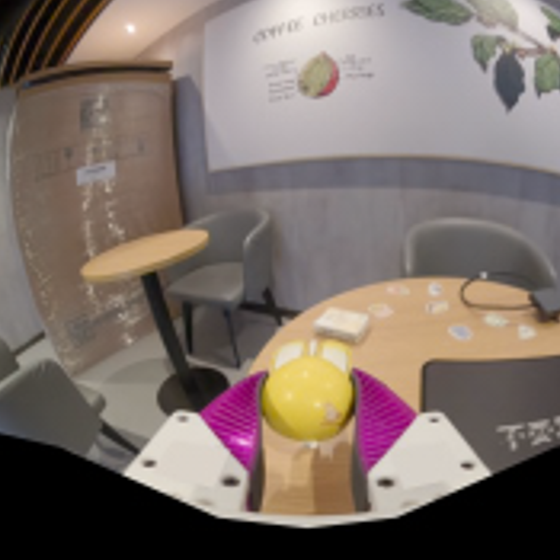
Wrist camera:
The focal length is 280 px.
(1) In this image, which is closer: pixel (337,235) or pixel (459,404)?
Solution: Pixel (459,404)
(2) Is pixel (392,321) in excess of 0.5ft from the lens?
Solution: Yes
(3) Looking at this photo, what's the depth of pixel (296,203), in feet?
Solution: 5.3ft
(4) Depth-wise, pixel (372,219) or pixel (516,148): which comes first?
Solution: Pixel (516,148)
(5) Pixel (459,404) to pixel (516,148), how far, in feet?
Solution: 4.4ft
